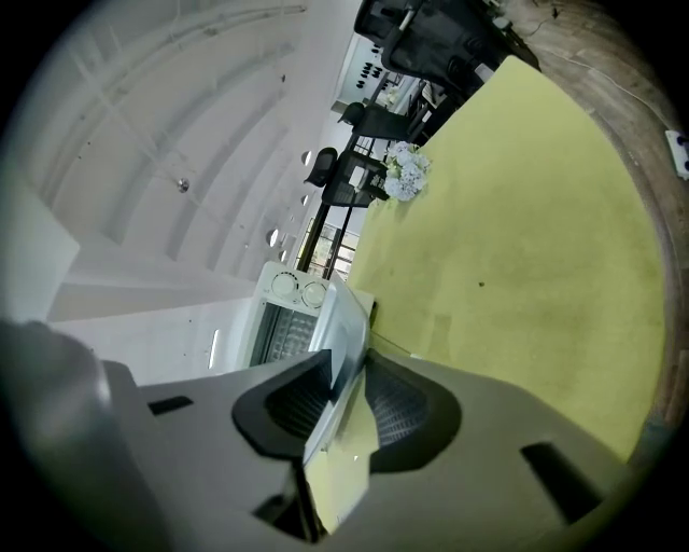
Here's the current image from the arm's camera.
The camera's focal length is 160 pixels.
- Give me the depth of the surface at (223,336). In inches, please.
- 159.6 in, roughly.
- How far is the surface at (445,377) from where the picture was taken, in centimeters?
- Depth: 6.3 cm.
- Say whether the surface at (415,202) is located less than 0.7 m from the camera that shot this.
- yes
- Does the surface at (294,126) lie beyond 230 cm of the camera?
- yes
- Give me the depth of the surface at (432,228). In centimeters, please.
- 27.9 cm or so.
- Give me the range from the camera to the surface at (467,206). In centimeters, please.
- That's 20.5 cm.
